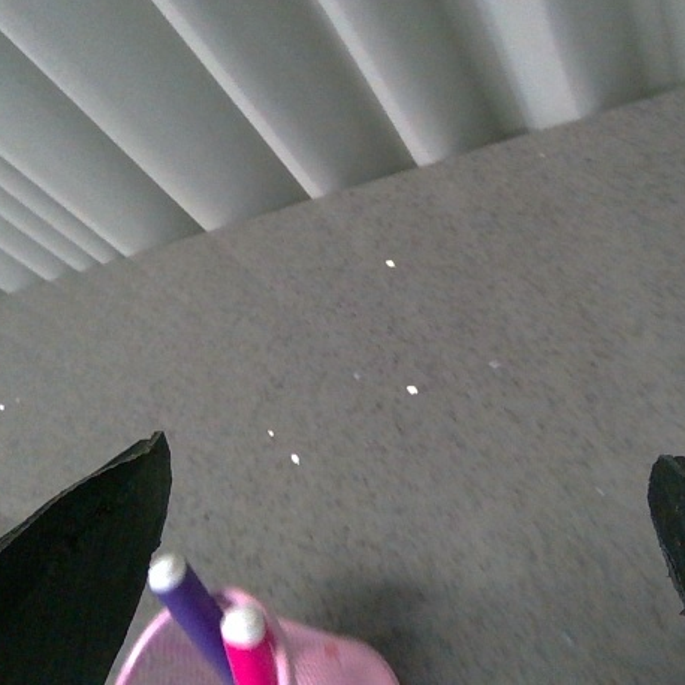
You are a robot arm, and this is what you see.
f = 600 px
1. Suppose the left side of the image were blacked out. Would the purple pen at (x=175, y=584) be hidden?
yes
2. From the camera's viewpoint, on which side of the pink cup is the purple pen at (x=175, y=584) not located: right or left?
right
